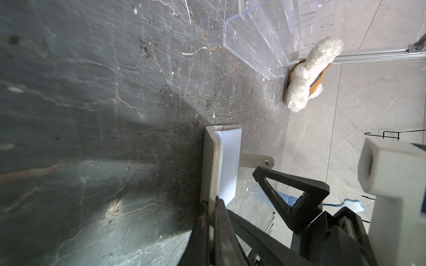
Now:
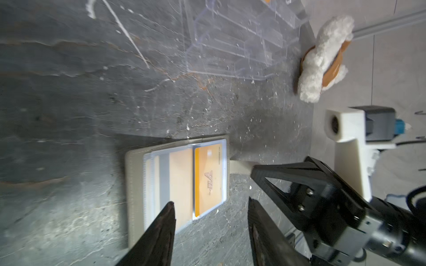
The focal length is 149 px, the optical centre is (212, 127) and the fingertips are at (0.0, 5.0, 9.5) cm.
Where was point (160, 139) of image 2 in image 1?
[188, 124]
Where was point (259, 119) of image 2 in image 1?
[261, 120]
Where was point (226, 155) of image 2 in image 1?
[239, 150]
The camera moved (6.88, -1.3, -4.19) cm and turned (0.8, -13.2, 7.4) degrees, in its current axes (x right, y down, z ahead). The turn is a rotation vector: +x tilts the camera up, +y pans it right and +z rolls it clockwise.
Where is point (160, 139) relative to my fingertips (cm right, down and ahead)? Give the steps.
In image 1: (188, 124)
Lens distortion: small
Without the rotation = (188, 124) rotated by (-0.8, 13.2, -7.4) degrees = (222, 127)
Disparity in x = 222 - 160 = 62 px
Pixels from centre = 222 - 212 = 10 px
Depth = (focal length * move right - pixels from centre * move ahead) / disparity = (149 * 6.88 - 10 * (-4.19)) / 62 = (1025.12 - (-41.9)) / 62 = 1067.02 / 62 = 17.2 cm
Right of the camera = (x - centre x) * depth / focal length = (160 - 212) * 17.2 / 149 = -6.0 cm
Down from the camera = (y - centre y) * depth / focal length = (139 - 127) * 17.2 / 149 = 1.4 cm
From the fingertips = (right, down, depth) - fingertips = (-6.0, 1.4, 17.2) - (0.0, 5.0, 9.5) = (-6.0, -3.6, 7.7) cm
Between the fingers? no
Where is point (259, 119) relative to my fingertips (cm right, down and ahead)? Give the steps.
In image 1: (261, 120)
Lens distortion: small
Without the rotation = (261, 120) rotated by (-0.8, 13.2, -7.4) degrees = (301, 112)
Disparity in x = 301 - 259 = 42 px
Pixels from centre = 301 - 212 = 89 px
Depth = (focal length * move right - pixels from centre * move ahead) / disparity = (149 * 6.88 - 89 * (-4.19)) / 42 = (1025.12 - (-372.91)) / 42 = 1398.03 / 42 = 33.3 cm
Right of the camera ≈ 10.5 cm
Down from the camera ≈ -1.6 cm
From the fingertips = (right, down, depth) - fingertips = (10.5, -1.6, 33.3) - (0.0, 5.0, 9.5) = (10.5, -6.6, 23.8) cm
Between the fingers? no
